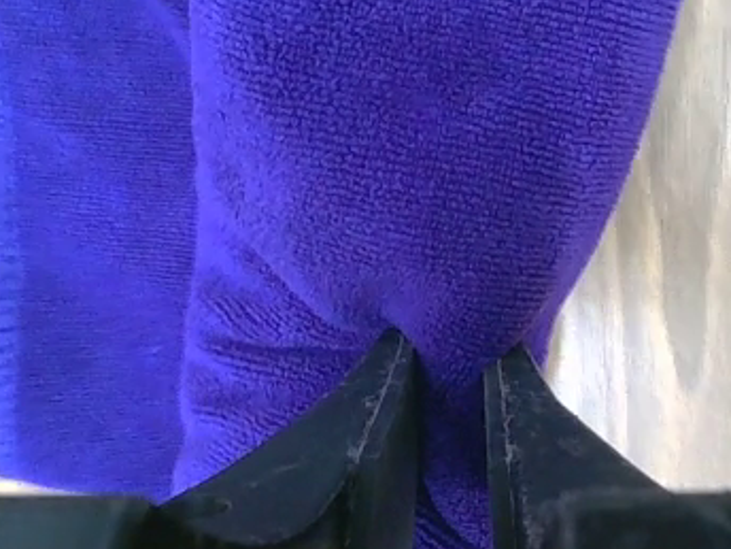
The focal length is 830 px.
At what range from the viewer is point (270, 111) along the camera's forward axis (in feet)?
0.412

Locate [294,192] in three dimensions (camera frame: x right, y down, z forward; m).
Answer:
(-0.010, -0.012, 0.128)

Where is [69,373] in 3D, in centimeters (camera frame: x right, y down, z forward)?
(-7.0, 2.4, 21.2)

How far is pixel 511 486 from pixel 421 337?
51 mm

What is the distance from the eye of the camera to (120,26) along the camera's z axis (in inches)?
7.03

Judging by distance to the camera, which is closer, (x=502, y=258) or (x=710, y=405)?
(x=502, y=258)

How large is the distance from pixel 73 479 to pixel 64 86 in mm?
99

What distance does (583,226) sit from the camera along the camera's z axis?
0.126 metres

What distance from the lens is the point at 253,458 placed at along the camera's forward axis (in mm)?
92

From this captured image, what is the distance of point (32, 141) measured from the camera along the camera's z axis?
0.636 ft

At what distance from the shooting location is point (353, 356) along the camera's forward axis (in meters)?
0.139

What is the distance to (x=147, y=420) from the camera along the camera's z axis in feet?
0.700

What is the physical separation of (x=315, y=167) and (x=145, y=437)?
116mm

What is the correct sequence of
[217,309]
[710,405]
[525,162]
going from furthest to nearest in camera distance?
[710,405] → [217,309] → [525,162]

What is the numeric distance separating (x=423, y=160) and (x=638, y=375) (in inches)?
3.46

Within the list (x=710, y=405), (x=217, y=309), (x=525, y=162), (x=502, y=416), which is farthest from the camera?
(x=710, y=405)

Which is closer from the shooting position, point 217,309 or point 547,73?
point 547,73

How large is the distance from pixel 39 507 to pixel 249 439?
0.114 meters

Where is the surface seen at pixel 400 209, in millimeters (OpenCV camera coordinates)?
(5, -10, 124)

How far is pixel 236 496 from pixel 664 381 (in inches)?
5.00

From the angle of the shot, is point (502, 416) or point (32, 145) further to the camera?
point (32, 145)

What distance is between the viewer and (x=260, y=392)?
0.482 feet

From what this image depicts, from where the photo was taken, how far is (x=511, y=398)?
106 millimetres
